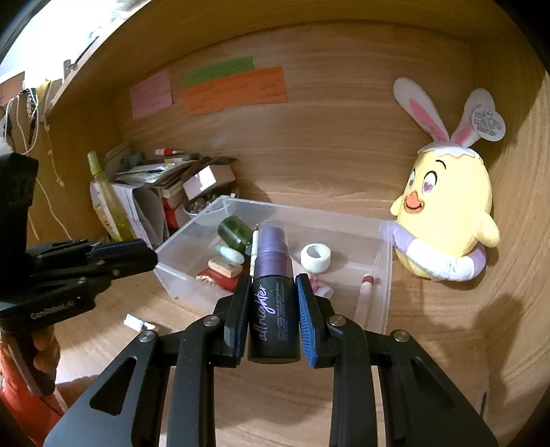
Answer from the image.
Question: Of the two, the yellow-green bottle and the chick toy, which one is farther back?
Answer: The yellow-green bottle is the farther one.

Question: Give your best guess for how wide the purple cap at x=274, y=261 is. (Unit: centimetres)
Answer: Roughly 1.9 centimetres.

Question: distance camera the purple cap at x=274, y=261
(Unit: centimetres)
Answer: 11.9 centimetres from the camera.

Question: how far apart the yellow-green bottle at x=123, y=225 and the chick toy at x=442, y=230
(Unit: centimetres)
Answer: 53.0 centimetres or so.

